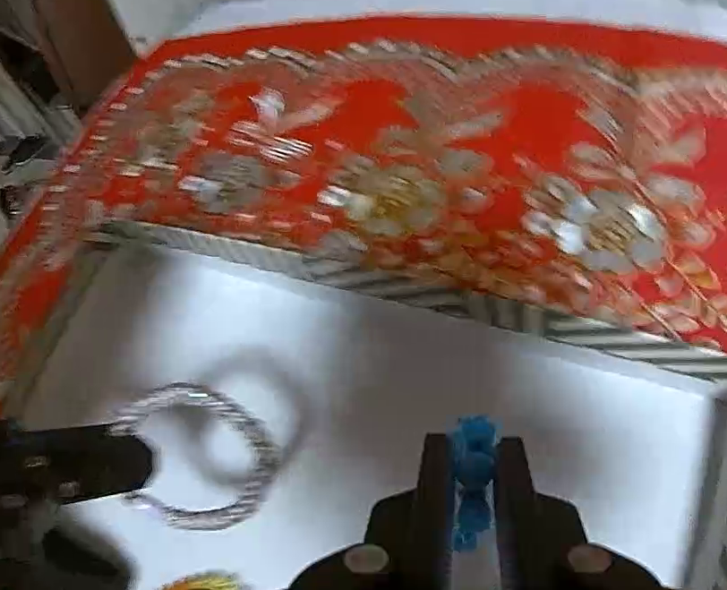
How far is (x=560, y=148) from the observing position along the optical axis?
0.262m

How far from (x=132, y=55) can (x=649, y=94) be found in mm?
916

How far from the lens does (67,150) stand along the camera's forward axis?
1.425ft

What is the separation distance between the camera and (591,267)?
22.3 cm

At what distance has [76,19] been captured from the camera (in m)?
0.857

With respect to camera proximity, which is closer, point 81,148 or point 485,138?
point 485,138

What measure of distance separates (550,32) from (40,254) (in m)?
0.395

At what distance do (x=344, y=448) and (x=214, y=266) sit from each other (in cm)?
12.2

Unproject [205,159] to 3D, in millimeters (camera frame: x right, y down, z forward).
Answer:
(-107, -89, 349)

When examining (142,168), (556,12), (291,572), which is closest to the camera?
(291,572)

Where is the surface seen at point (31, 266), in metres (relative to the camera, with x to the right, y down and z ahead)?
(-0.257, -0.023, 0.365)

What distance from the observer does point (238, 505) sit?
0.181m

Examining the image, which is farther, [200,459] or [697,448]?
[200,459]

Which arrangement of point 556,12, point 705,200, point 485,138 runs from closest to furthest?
point 705,200 < point 485,138 < point 556,12

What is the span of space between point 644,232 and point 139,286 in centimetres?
27.0

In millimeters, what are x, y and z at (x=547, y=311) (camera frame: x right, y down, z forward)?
(63, 5, 180)

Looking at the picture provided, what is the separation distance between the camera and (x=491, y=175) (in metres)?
0.266

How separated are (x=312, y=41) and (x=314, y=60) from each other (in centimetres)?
2.9

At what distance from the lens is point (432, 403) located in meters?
0.212

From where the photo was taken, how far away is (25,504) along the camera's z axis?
0.371ft

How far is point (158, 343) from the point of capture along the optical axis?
0.277 m

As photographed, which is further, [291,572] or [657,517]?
[291,572]

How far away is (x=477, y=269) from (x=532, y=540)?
174mm
